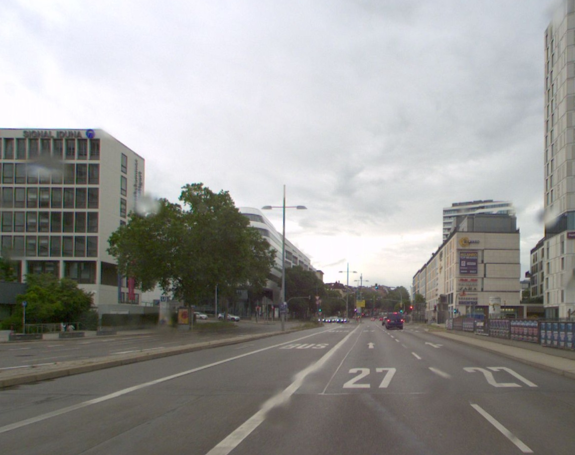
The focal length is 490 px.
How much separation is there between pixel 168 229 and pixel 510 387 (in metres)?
49.9

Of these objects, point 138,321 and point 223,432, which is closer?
point 223,432

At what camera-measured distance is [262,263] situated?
264 feet

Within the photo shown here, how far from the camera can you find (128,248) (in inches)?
2192

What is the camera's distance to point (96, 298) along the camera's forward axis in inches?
2800

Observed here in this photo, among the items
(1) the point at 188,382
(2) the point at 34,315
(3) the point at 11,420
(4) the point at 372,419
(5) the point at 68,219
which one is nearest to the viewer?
(4) the point at 372,419

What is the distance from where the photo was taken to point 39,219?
3082 inches

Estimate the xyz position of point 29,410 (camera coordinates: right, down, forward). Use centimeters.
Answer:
(-428, 308, 865)

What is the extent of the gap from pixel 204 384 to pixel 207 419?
377 centimetres

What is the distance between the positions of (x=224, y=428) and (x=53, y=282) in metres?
59.4

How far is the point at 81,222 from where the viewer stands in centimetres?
7379

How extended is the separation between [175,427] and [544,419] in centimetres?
532

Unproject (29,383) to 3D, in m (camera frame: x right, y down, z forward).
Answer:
(-6.00, 3.71, 12.25)

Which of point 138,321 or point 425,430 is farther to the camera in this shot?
point 138,321

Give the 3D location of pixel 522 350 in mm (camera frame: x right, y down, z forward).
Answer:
(9259, 4673, 17547)

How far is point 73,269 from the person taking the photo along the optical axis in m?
74.9

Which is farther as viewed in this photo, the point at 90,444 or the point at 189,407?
the point at 189,407

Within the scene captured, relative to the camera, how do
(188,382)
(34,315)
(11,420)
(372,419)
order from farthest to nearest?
(34,315)
(188,382)
(11,420)
(372,419)

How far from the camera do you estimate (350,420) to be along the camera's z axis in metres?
6.72

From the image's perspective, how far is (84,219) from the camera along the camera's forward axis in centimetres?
7342

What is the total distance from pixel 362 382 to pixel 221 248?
2108 inches

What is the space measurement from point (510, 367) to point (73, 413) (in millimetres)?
11057

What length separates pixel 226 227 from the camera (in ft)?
187
